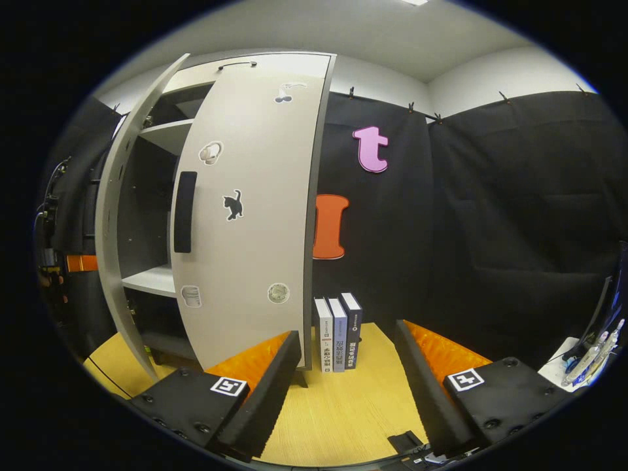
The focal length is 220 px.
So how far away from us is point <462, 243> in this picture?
Roughly 88.1 centimeters.
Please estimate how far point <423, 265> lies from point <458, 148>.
Roughly 81.5 centimeters.
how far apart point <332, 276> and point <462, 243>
Roughly 70.2 centimeters.
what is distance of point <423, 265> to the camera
Roughly 101.7 centimeters.
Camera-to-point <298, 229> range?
Roughly 40.2 centimeters.
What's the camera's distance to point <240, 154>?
Roughly 37.4 centimeters.
